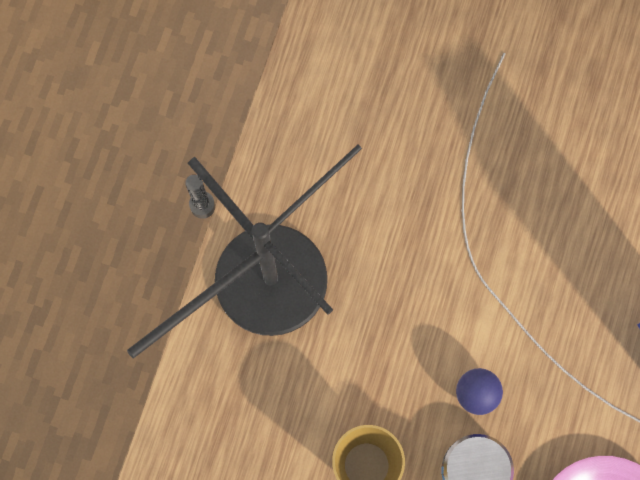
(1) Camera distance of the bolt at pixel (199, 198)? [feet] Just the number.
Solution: 4.8
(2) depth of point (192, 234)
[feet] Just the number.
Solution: 8.0
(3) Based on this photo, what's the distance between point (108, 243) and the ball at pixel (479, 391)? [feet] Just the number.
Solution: 3.7
